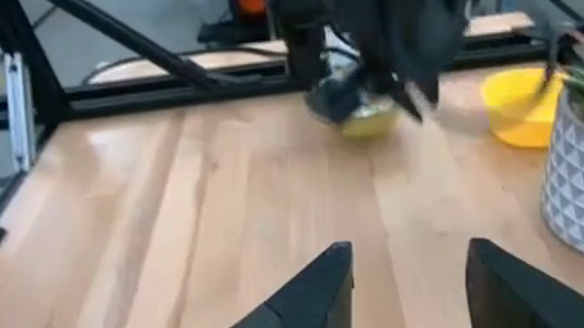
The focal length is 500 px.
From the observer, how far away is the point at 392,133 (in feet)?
1.956

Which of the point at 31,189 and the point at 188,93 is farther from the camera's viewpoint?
the point at 188,93

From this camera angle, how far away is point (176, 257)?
0.492 m

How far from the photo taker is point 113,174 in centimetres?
62.0

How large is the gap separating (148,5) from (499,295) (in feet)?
11.612

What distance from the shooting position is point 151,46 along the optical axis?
26.83 inches

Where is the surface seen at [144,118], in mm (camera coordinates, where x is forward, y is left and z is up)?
(721, 202, 63)

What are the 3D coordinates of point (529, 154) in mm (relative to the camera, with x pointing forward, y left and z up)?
(523, -266, 11)

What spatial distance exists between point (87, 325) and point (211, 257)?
0.117 meters

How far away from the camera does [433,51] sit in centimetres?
35.2

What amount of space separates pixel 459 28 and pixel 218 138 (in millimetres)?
367

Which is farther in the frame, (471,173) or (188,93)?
(188,93)

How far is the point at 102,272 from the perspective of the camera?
49.4 cm

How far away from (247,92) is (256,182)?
19.6 cm

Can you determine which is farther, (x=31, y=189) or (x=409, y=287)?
(x=31, y=189)

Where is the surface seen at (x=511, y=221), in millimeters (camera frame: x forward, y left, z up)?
(449, -210, -55)

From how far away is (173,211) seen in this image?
54.9 cm

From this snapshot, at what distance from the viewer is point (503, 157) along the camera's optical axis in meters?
0.525

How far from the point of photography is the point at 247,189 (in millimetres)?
556

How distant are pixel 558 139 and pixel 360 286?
208 millimetres

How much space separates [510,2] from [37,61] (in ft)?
7.778

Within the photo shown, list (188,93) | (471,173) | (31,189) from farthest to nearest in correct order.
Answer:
(188,93) > (31,189) > (471,173)

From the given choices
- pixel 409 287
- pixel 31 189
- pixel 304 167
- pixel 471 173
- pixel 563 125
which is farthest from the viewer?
pixel 31 189
